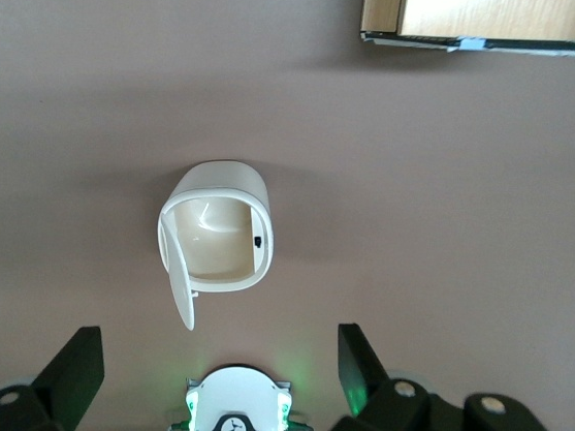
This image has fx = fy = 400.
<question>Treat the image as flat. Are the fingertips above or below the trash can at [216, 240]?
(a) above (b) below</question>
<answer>b</answer>
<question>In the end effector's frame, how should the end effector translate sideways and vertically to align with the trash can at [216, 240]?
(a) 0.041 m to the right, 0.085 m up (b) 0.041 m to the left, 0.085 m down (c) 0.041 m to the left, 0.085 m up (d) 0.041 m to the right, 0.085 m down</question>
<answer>b</answer>
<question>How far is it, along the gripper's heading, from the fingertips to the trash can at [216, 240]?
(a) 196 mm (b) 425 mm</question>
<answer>b</answer>
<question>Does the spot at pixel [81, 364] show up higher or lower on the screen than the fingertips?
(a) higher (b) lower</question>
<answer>b</answer>
